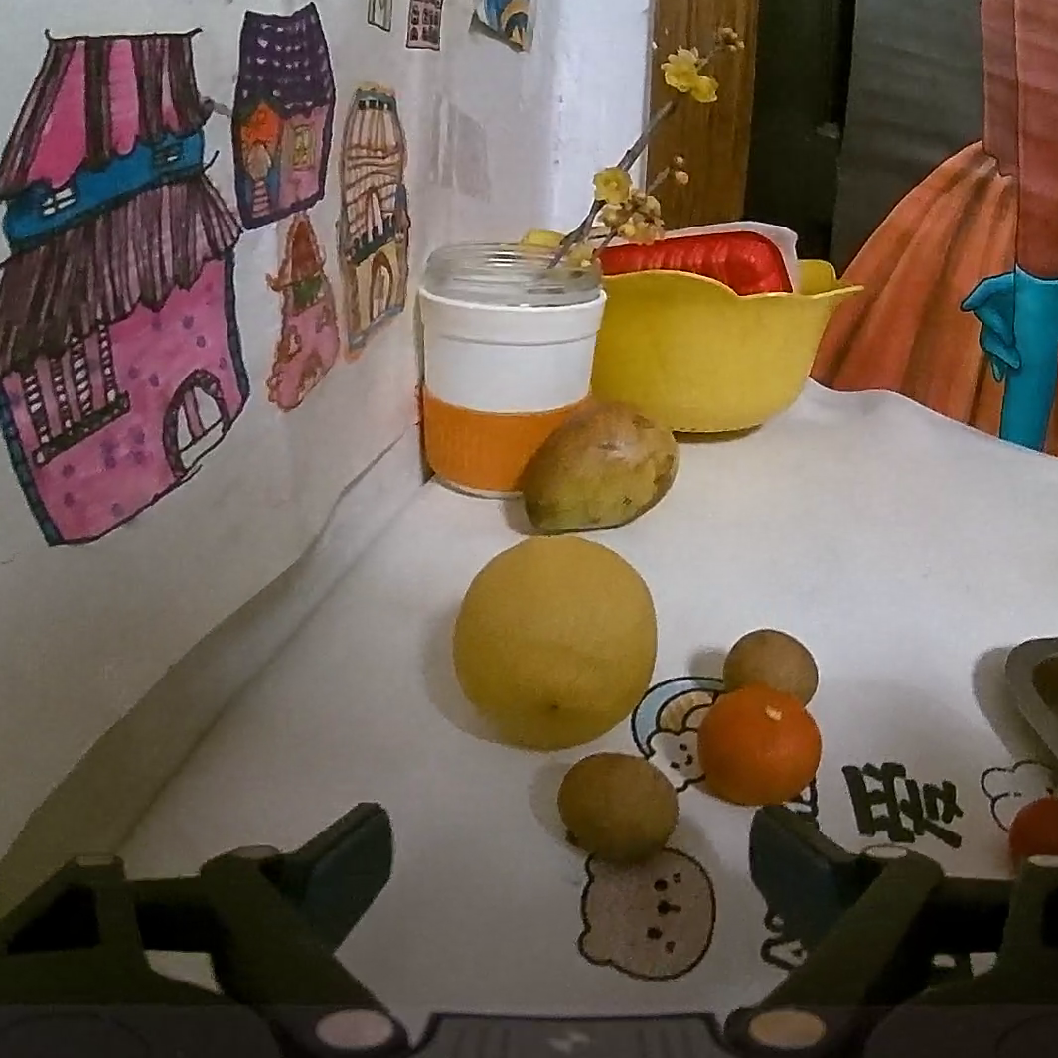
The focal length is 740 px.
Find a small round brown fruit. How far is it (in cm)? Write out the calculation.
Location: (617, 806)
Edge pixels: (557, 809), (679, 809)
Apparent size = 679 - 557 = 122 px
True size ≈ 2.9 cm
Distance from the camera = focal length · true size / apparent size = 740 · 2.9 / 122 = 17.6 cm
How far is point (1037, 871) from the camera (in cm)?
8.6
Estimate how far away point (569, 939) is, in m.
0.157
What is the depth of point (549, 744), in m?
0.195
